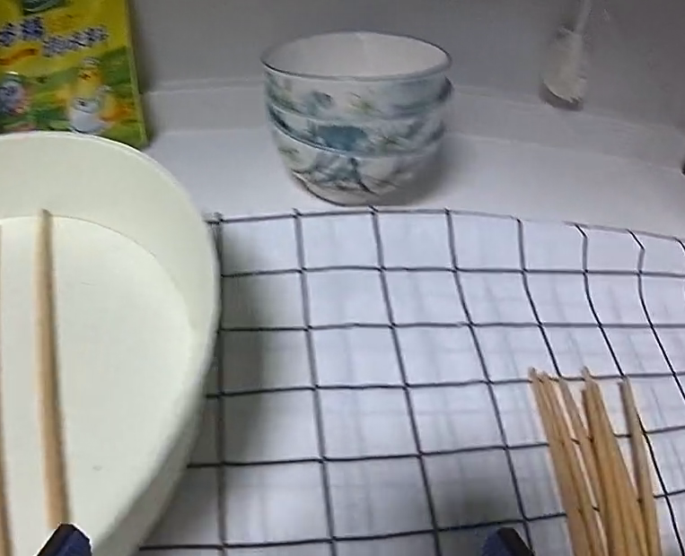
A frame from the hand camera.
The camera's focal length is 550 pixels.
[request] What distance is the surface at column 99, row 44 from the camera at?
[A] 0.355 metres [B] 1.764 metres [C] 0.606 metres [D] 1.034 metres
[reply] A
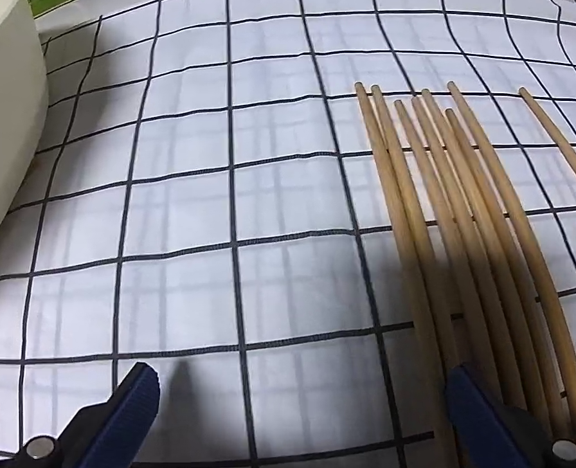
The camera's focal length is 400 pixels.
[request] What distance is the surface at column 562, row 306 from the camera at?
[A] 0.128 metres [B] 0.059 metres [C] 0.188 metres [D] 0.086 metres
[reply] A
